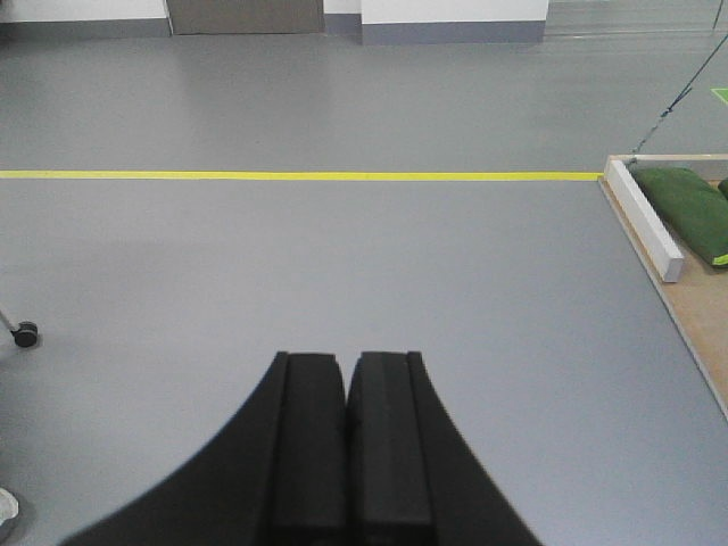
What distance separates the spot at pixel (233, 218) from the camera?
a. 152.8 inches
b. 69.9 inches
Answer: b
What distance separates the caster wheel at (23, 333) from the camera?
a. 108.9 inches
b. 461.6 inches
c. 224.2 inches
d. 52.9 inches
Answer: d
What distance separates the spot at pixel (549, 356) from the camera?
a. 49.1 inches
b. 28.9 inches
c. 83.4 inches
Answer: a
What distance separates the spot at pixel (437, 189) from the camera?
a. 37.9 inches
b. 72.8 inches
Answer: b
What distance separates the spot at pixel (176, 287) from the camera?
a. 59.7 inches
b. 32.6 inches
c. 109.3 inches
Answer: a
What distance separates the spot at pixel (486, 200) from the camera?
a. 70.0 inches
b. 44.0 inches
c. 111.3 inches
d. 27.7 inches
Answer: a
